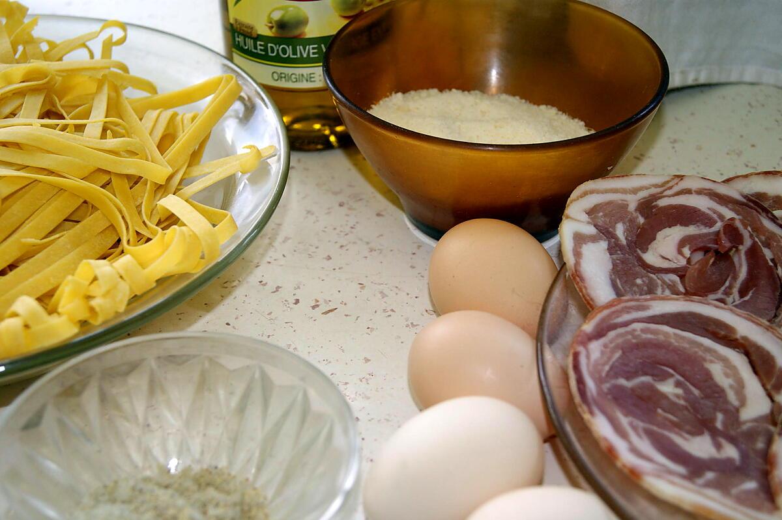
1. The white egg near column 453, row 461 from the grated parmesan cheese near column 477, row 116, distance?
7.6 in
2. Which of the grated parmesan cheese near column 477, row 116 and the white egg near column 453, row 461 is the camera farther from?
The grated parmesan cheese
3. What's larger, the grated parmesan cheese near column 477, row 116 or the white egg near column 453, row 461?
The grated parmesan cheese
